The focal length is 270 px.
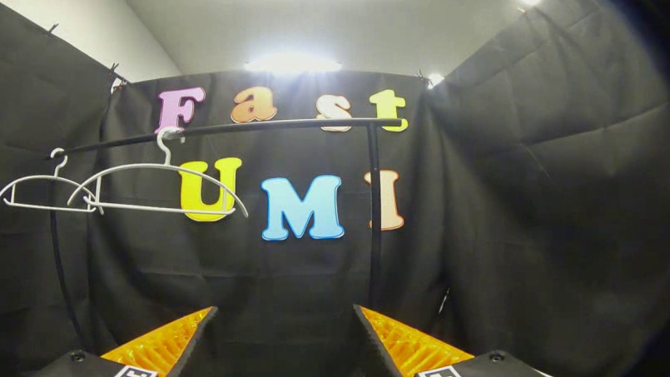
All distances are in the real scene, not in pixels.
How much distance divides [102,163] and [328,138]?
1143mm

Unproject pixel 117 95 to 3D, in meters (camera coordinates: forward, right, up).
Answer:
(1.068, -1.227, 0.654)

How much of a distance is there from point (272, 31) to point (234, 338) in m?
3.022

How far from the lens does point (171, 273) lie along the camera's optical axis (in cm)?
89.0

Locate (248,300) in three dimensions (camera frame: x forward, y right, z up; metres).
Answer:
(0.945, -0.336, -0.515)

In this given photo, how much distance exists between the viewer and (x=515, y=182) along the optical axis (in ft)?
2.610

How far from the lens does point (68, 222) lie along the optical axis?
2.284 ft

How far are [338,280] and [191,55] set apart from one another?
3.236 m

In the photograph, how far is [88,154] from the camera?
876 millimetres

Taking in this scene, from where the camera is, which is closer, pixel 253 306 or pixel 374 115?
pixel 253 306

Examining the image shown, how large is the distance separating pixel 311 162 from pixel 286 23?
213.9 cm

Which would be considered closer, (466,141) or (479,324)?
(479,324)

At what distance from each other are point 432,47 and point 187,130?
3.081m

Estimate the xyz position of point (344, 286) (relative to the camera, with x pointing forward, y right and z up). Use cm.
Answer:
(103.7, 5.4, -46.0)

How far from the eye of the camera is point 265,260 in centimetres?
100.6

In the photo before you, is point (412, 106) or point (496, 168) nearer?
point (496, 168)

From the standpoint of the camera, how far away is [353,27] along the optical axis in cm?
231.7

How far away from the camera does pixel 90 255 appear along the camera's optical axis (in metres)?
0.782

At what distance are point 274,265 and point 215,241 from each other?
270mm

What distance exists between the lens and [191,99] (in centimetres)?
116.8

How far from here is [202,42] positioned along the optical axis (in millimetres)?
2327
